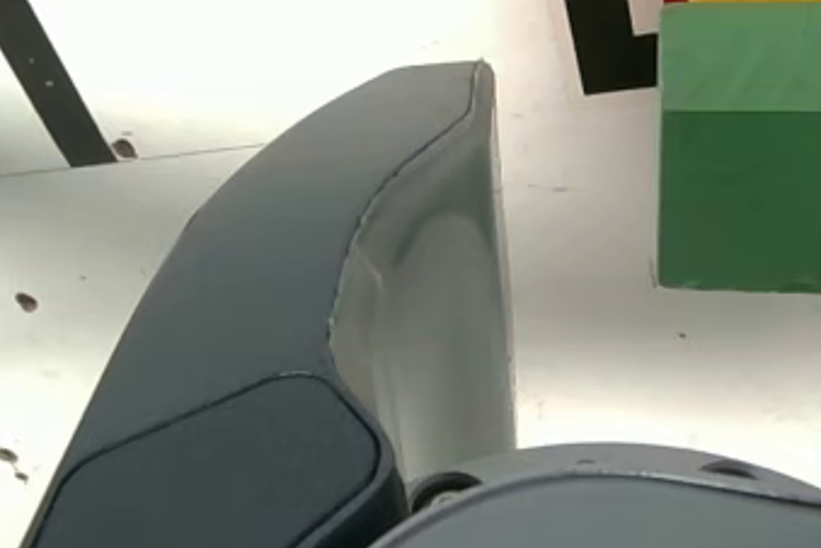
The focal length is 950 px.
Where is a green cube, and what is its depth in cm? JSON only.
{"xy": [788, 110], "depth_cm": 15.4}
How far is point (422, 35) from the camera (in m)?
0.290
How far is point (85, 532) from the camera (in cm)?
6.6
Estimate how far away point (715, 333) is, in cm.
34.5
